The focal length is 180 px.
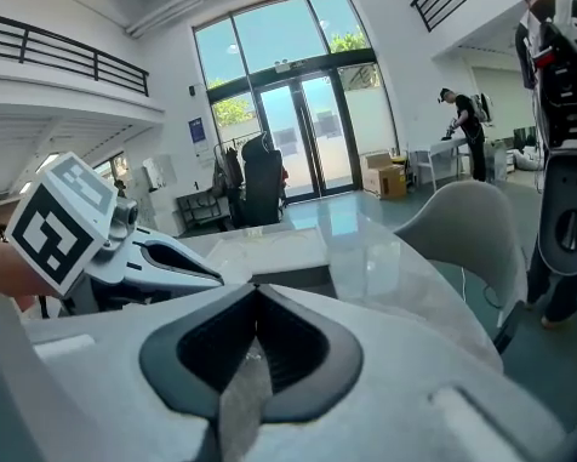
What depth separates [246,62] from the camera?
2567 mm

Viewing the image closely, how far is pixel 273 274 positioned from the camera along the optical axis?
0.317m

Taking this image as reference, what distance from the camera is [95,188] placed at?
0.321 ft

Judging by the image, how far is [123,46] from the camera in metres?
1.559

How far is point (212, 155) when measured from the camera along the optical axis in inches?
121.50

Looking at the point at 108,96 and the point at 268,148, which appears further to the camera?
the point at 108,96

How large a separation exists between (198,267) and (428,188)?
11.497ft

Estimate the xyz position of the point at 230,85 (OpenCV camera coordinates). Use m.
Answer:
(-1.060, -2.800, 2.732)

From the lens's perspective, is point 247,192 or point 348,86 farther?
point 348,86

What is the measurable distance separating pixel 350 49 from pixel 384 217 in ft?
10.810

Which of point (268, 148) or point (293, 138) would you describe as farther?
point (293, 138)

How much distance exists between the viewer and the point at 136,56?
1.967 metres

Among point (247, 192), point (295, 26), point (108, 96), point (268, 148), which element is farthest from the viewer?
point (295, 26)

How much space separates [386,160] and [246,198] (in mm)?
2657

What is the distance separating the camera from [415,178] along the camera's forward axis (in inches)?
114.70

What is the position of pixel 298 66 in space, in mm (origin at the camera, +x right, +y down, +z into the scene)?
(300, -3043, 2609)

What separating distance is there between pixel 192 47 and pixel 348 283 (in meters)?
4.644

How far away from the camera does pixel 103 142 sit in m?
2.750

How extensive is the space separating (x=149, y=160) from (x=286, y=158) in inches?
110.62

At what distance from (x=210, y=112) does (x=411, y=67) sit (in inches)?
157.58

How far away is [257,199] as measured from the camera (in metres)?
1.234

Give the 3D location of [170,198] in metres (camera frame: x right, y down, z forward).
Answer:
(-2.325, -0.584, 3.121)

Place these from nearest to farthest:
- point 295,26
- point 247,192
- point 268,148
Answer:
point 268,148
point 247,192
point 295,26
